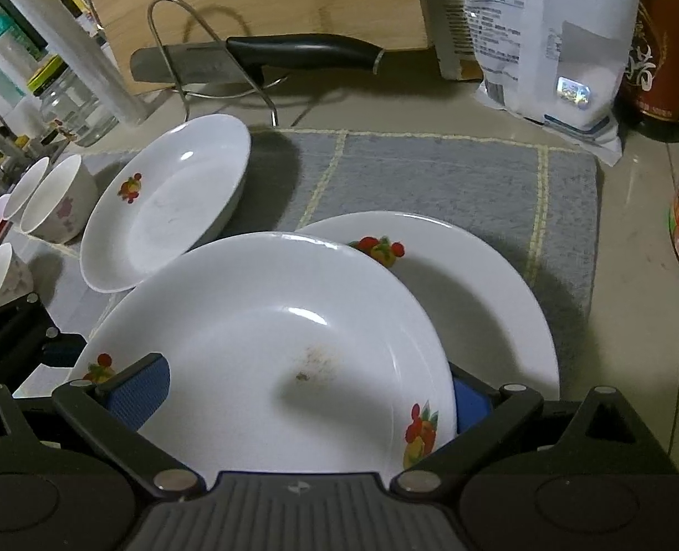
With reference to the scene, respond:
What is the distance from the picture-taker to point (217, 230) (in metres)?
0.26

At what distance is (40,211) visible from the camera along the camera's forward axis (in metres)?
0.39

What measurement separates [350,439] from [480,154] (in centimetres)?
18.2

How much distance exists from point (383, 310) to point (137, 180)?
30.6 cm

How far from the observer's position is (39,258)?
1.332 ft

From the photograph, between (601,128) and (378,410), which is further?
(601,128)

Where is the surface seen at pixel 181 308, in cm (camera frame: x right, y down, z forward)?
(-7.4, 1.6, 18.3)

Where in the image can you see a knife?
(258, 52)

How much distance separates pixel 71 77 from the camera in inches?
17.91

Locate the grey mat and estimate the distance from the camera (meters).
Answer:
(424, 168), 0.246 meters

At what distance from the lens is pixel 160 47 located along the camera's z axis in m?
0.31

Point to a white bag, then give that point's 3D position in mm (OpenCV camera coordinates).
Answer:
(551, 24), at (118, -131, 169)

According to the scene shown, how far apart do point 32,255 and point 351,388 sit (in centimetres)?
47.7

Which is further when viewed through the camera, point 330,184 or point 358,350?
point 330,184

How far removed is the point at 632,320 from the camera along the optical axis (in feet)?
0.50

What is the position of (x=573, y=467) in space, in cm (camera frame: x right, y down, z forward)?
(4.1, 3.3, 5.6)

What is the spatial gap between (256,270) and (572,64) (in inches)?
7.84

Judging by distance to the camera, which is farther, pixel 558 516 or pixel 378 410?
pixel 378 410

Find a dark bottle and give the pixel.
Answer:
[668,24]

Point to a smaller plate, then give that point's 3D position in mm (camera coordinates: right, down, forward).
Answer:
(169, 201), at (-147, -64, 332)

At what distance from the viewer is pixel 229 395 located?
0.561 feet

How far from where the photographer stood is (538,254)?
0.19 m
